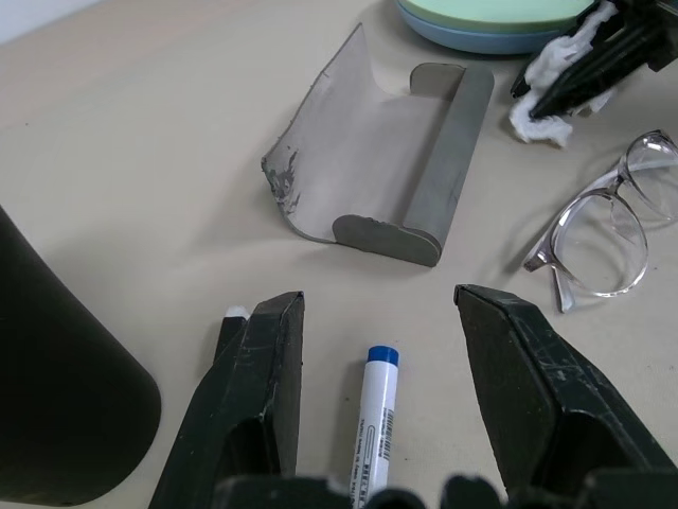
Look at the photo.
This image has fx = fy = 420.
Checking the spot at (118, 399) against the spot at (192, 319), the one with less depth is the spot at (118, 399).
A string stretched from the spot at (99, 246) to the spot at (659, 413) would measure 9.6 inches.
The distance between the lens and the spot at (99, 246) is 8.1 inches.
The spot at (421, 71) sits 9.8 inches from the camera.
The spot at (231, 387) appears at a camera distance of 2.5 inches.
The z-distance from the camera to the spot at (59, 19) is 14.9 inches.
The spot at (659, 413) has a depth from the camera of 5.5 inches.
